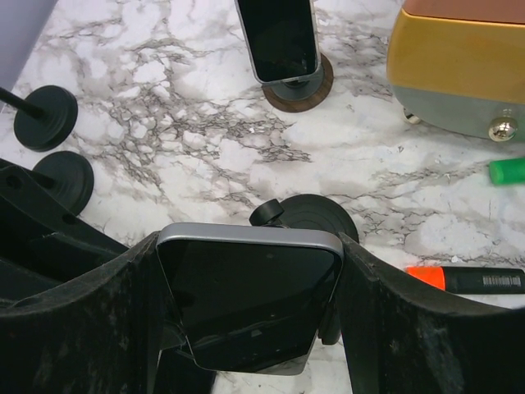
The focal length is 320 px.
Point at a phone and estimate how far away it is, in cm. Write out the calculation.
Position in the image: (277, 26)
Opposite edges: (247, 43), (314, 33)
Apparent span = √((314 - 247)² + (43 - 33)²) = 68 px
Real span ≈ 7.1 cm
Depth = focal length · real span / apparent span = 320 · 7.1 / 68 = 33.4 cm
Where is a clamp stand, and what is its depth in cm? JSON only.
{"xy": [46, 115], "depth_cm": 50.4}
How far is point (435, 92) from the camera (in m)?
0.28
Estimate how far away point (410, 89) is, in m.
0.29
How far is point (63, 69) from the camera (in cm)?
54.2
